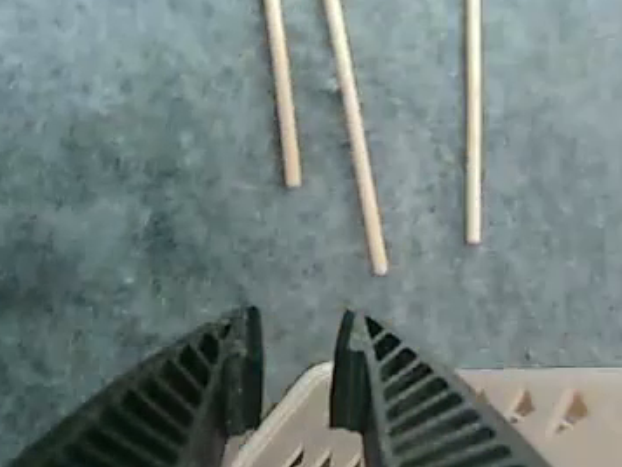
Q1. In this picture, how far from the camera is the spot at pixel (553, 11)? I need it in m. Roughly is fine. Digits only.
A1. 0.40

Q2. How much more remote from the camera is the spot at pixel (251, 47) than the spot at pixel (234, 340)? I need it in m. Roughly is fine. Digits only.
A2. 0.17

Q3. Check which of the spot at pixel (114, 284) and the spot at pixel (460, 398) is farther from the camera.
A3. spot at pixel (114, 284)

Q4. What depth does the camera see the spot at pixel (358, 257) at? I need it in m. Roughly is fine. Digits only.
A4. 0.31

